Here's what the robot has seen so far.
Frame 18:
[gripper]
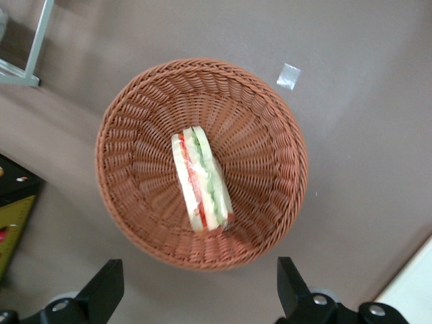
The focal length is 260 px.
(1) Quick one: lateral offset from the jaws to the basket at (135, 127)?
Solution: 111 mm to the left
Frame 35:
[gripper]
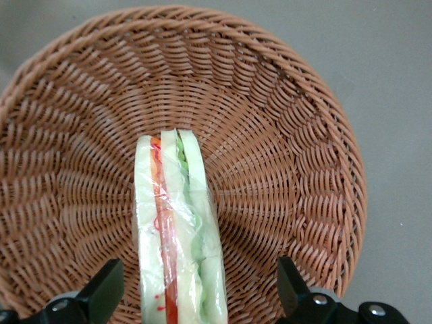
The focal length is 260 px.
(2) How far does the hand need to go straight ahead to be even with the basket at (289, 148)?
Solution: Around 80 mm
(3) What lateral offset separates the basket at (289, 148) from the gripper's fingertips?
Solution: 77 mm to the right
